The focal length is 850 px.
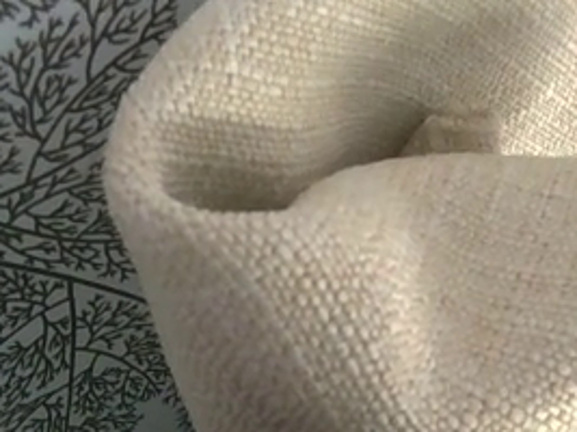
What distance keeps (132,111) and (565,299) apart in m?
0.046

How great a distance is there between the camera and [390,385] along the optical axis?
0.080 metres

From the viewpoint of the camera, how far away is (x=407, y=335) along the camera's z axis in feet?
0.267

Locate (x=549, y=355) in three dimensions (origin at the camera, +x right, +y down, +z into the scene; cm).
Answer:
(2.5, 1.3, 8.1)

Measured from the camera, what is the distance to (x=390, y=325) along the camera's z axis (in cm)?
8.1

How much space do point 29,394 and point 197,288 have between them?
3.7 centimetres

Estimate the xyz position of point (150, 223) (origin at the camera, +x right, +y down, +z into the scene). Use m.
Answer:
(-0.013, 0.001, 0.083)

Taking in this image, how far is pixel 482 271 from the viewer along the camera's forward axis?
85 millimetres

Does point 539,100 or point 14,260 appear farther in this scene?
point 539,100

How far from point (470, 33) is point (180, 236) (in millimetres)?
42

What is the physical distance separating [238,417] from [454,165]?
0.116 feet

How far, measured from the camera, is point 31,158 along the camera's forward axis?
0.085 m

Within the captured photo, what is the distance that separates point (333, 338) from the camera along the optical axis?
7.9 centimetres

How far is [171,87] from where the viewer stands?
0.085 meters

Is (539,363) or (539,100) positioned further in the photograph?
(539,100)

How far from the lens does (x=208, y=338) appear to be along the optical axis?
0.084 m

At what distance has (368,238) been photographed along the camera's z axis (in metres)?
0.083

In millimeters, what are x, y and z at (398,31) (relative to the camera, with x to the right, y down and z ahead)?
(12, -19, 94)

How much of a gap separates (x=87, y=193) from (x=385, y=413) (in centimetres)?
3.9
